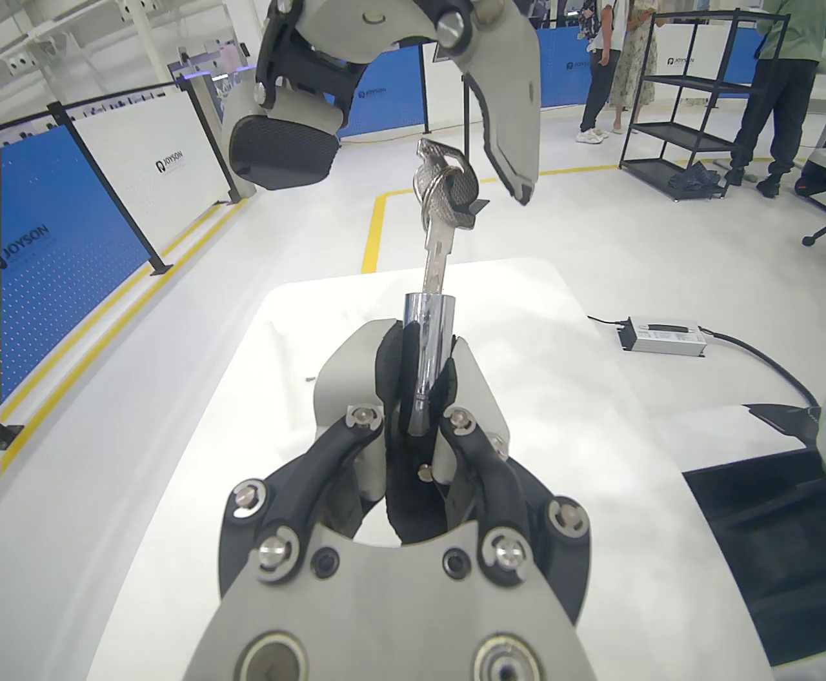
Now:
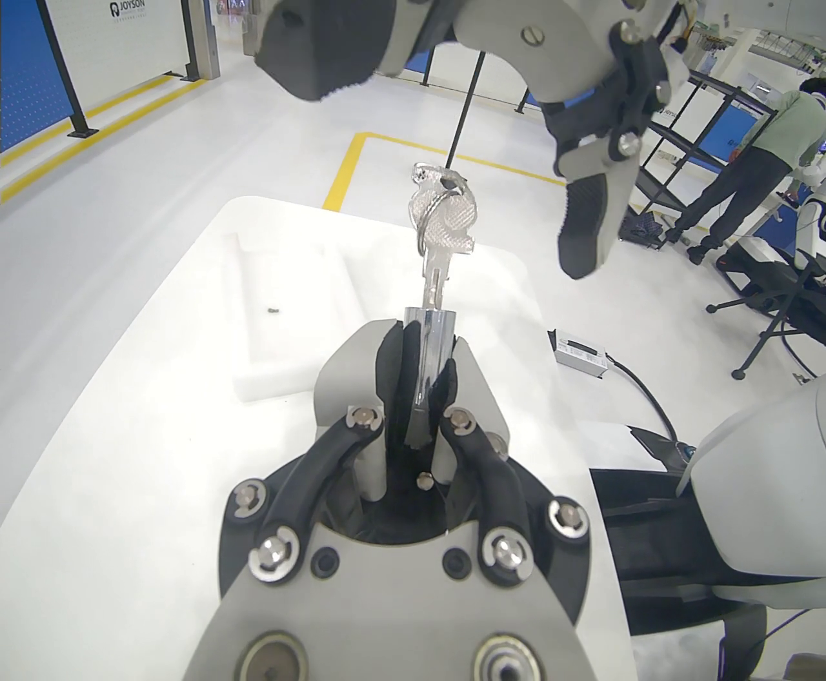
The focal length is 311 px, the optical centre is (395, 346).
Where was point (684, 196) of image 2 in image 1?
[727, 133]
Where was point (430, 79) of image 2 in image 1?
[432, 126]
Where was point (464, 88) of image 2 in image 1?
[464, 121]
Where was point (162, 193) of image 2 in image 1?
[230, 300]
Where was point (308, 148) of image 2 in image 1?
[338, 224]
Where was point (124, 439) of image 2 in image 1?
[199, 520]
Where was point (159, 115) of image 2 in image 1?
[216, 239]
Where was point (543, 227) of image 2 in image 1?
[581, 218]
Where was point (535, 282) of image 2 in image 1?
[591, 274]
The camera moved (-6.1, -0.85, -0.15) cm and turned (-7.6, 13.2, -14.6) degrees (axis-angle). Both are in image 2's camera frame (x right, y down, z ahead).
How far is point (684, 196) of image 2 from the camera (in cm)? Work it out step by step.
Same point in image 1: (727, 133)
Lens distortion: too large to triangulate
Estimated depth ≈ 328.2 cm
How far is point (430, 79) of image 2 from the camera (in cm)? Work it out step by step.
Same point in image 1: (432, 126)
Lens distortion: too large to triangulate
Estimated depth ≈ 400.7 cm
